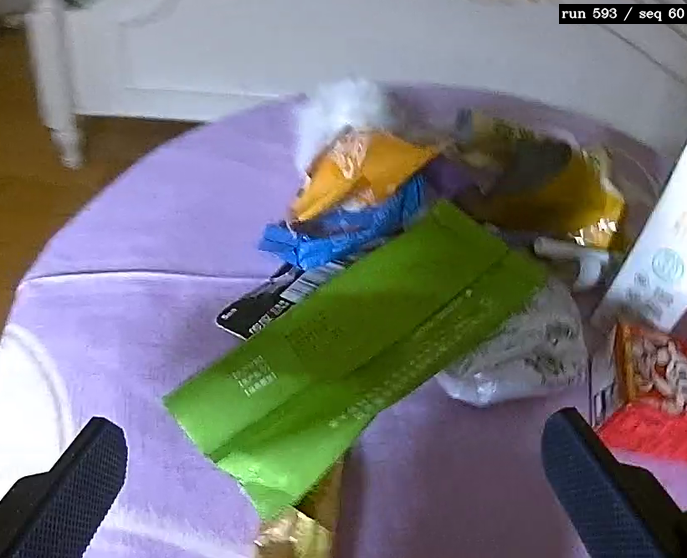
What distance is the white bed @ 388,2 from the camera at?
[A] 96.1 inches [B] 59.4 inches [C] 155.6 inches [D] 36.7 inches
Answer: D
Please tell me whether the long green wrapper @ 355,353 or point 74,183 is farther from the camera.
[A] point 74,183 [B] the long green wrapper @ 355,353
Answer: A
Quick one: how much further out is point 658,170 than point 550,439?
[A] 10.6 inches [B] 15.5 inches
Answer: A
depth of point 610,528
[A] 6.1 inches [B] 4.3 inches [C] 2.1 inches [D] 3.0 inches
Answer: D
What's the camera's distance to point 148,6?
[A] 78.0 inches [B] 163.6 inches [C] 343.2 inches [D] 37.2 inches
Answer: D
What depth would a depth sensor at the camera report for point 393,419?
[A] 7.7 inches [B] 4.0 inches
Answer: A
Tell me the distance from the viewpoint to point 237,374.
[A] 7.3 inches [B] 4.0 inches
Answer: A
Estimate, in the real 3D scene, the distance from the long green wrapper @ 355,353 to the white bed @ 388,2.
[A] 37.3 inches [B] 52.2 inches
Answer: A
